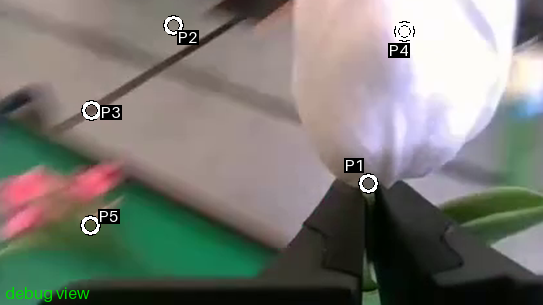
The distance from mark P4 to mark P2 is 2.9m.
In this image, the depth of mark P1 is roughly 0.1m.
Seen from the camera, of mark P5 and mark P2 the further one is mark P2.
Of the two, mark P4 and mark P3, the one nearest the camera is mark P4.
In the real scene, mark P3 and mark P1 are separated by 2.2m, point to point.
